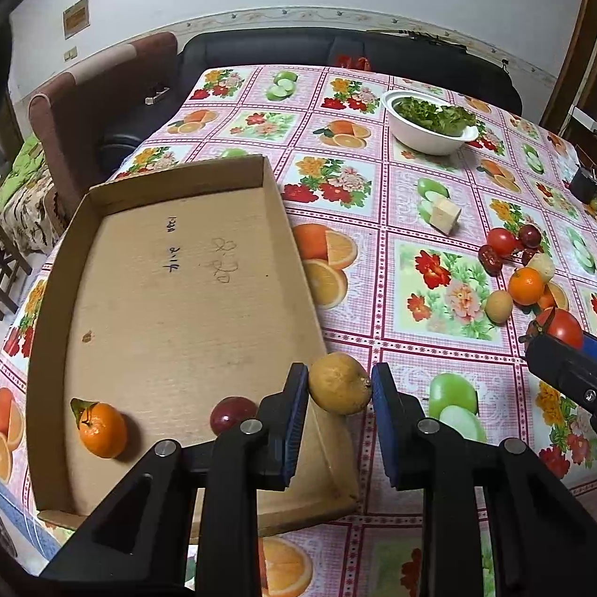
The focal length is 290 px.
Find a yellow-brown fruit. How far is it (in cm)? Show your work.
Pixel: (339, 383)
Edge pixels: (309, 383), (370, 383)
Apparent size = 370 − 309 = 61 px
Physical size ≈ 2.4 cm
Depth = focal length × physical size / apparent size = 290 × 2.4 / 61 = 11.4 cm
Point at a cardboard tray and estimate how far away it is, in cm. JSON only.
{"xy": [166, 290], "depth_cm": 19.7}
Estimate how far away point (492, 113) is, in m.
0.447
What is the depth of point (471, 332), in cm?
21.8
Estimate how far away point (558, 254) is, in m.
0.296
